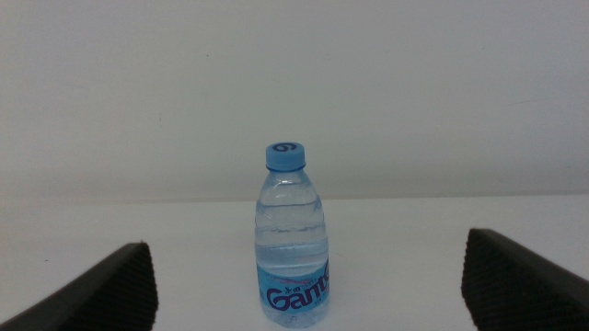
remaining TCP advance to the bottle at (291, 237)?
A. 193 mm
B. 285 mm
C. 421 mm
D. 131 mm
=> A
